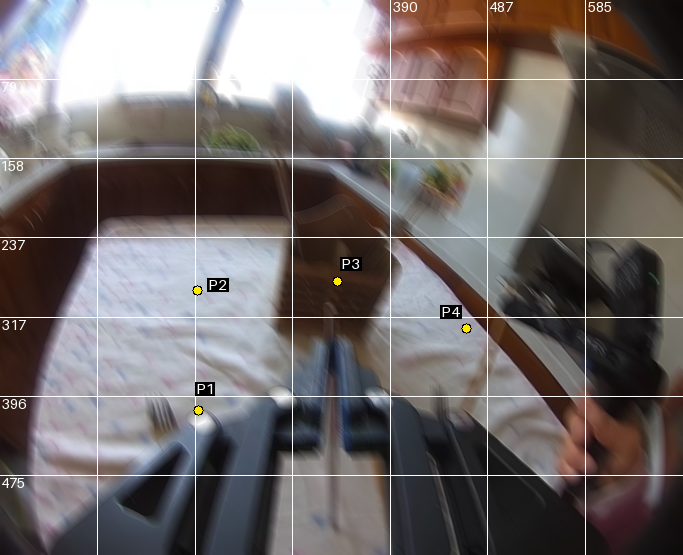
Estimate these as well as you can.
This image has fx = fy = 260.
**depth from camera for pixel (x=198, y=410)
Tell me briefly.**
Pixel (x=198, y=410) sits 9.2in from the camera.

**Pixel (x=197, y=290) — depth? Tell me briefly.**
Looking through the camera, pixel (x=197, y=290) is about 15.2in away.

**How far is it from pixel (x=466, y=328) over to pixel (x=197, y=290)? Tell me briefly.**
As the crow flies, pixel (x=466, y=328) to pixel (x=197, y=290) is 20.5in.

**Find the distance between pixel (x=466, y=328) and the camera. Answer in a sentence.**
From the look of it, pixel (x=466, y=328) is 19.5in from the camera.

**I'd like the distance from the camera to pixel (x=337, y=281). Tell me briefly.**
From the lens, pixel (x=337, y=281) is about 13.2in away.

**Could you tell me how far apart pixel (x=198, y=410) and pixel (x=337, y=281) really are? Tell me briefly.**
The distance from pixel (x=198, y=410) to pixel (x=337, y=281) is 9.0in.

